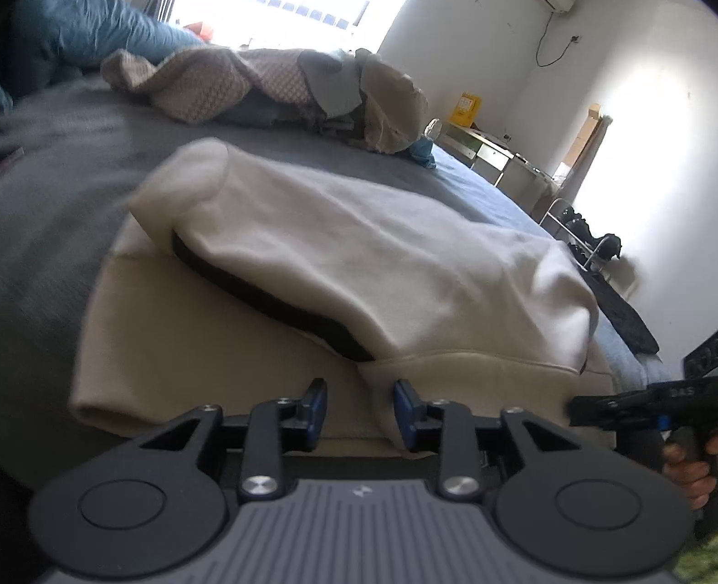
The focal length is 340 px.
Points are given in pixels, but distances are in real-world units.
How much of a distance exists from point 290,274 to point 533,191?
2265mm

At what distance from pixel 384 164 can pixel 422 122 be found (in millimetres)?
183

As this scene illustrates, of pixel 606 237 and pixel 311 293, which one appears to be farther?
pixel 606 237

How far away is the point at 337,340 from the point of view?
158 mm

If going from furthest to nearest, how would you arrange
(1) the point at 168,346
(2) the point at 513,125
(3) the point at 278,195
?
(2) the point at 513,125 > (3) the point at 278,195 > (1) the point at 168,346

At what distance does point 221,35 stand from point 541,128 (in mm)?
2433

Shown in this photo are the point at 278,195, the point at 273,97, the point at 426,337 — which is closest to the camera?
the point at 426,337

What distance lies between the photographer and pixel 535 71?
6.873 feet

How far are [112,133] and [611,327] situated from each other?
0.81 metres

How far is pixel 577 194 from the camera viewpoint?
5.997 ft

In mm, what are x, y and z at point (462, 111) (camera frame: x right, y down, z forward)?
(753, -1332, 2180)

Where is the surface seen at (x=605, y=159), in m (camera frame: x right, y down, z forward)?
(1.560, -0.869, 1.638)

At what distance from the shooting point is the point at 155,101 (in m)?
0.46

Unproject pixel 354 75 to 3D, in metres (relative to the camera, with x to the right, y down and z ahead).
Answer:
(-0.011, -0.450, 0.606)

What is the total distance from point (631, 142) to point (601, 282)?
1.64 metres

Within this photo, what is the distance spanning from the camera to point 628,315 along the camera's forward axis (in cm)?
57.5

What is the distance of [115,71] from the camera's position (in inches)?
17.99

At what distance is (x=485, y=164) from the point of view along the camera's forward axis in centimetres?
199.2

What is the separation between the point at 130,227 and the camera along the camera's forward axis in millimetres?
173

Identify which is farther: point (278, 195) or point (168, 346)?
point (278, 195)

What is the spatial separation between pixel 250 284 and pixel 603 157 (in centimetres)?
236.5

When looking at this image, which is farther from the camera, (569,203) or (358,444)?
(569,203)

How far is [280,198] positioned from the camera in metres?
0.20
